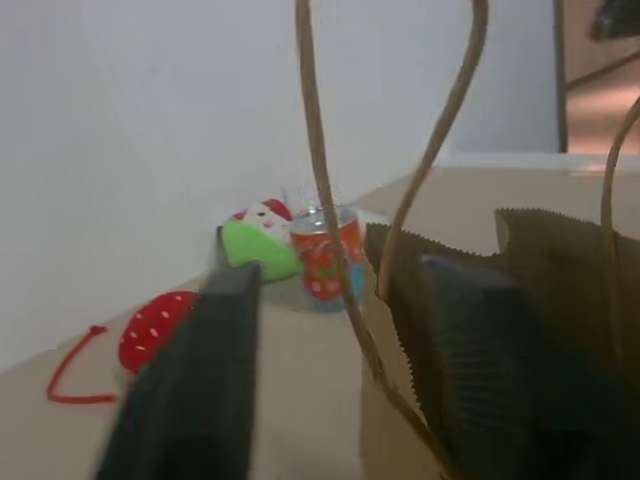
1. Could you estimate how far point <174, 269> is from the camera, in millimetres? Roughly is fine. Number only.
586
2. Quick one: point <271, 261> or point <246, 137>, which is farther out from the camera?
point <246, 137>
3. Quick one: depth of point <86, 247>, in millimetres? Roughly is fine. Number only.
521
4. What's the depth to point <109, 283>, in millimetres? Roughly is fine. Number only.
539
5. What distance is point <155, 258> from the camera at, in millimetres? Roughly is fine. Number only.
570
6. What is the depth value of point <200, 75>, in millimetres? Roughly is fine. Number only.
593
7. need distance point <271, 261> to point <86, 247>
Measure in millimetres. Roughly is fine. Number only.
195
